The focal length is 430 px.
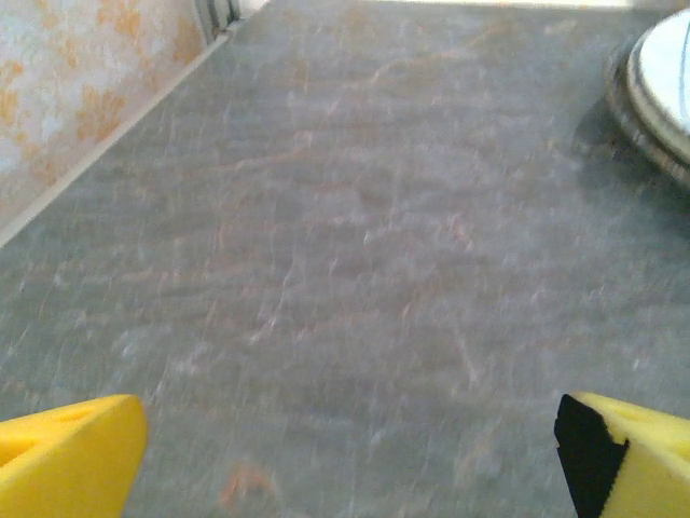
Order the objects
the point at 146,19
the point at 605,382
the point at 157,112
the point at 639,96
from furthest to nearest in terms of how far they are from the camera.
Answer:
1. the point at 146,19
2. the point at 157,112
3. the point at 639,96
4. the point at 605,382

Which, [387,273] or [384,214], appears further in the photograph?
[384,214]

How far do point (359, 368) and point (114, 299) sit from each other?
0.375ft

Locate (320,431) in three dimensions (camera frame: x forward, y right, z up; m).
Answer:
(0.146, -0.007, -0.059)

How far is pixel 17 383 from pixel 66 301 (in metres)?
0.039

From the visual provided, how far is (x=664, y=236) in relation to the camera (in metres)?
0.192

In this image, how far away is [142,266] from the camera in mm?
201

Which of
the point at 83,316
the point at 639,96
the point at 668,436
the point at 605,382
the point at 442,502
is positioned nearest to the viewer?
the point at 668,436

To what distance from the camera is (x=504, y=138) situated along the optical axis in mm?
248

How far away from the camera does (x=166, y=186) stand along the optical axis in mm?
239

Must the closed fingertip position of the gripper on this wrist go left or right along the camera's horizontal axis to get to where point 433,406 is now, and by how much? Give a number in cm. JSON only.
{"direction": "right", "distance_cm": 3.2}

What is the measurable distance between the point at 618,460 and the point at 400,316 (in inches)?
4.10

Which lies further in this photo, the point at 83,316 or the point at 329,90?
the point at 329,90

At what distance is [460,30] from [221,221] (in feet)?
0.882

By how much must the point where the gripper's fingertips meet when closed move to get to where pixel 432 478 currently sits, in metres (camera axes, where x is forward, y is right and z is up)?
(0.040, 0.028, -0.035)

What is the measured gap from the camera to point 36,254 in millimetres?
211

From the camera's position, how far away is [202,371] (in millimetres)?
163

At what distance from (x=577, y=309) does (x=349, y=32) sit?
298 millimetres

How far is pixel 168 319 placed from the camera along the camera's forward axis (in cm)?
18.0

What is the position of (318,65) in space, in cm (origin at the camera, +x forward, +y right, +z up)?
(32.4, -1.6, 14.9)

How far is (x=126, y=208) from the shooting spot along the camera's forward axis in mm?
228

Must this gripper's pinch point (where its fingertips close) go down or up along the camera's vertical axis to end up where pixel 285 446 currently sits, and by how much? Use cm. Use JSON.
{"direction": "down", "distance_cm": 2.8}

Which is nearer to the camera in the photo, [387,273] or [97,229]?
[387,273]

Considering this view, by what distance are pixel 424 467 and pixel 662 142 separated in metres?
0.180

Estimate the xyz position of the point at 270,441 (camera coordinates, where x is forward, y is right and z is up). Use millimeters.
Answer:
(145, -24, -62)

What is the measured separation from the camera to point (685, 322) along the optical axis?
0.537 ft

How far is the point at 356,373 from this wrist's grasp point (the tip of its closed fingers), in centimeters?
6.6
